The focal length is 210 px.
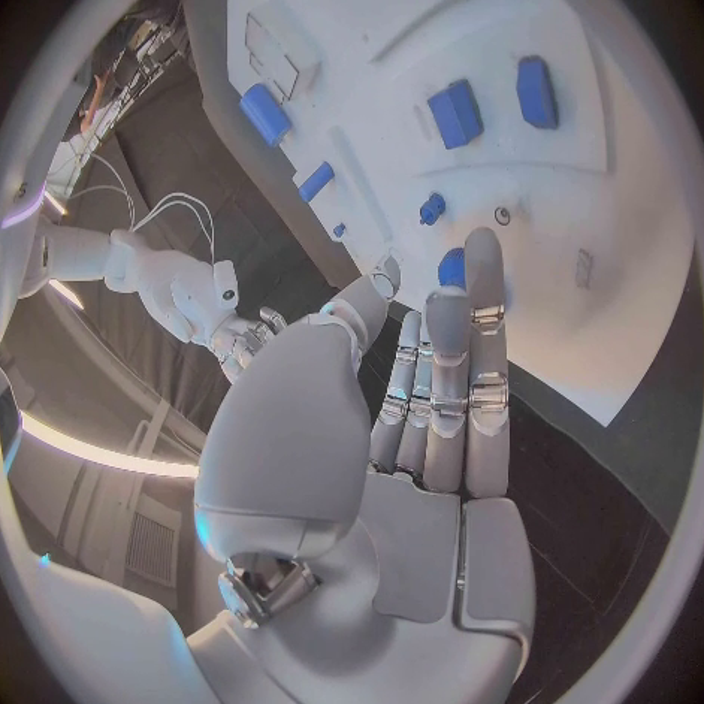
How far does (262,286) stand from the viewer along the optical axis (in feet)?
3.727

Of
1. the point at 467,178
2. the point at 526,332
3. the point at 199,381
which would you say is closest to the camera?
the point at 467,178

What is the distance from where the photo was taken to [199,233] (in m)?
0.929

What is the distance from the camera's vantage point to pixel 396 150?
0.115m

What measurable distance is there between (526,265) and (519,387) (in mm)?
156

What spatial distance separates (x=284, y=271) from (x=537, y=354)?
1.239 metres

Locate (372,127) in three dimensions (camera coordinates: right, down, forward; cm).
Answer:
(1.5, -13.1, 11.3)

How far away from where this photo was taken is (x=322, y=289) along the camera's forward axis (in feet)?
3.952

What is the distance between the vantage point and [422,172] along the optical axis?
114 millimetres

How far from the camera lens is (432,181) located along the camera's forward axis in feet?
0.370

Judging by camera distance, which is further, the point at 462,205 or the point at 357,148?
the point at 357,148

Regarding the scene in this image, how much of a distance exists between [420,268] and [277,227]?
1.119 metres

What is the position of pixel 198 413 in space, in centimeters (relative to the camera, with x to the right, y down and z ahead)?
(-108.5, 34.3, 116.6)

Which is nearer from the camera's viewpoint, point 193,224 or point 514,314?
point 514,314

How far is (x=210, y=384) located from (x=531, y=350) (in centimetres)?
149.6

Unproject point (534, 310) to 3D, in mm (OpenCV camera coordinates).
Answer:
(130, -24, 109)

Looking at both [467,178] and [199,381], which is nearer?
[467,178]

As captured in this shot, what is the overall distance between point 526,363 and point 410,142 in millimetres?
177

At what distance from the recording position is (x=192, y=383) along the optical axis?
110.4 centimetres

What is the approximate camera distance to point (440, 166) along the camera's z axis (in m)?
0.099

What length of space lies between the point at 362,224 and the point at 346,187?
42 mm

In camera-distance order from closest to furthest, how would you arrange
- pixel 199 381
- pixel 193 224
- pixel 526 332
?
pixel 526 332
pixel 193 224
pixel 199 381

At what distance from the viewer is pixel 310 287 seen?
119.5cm
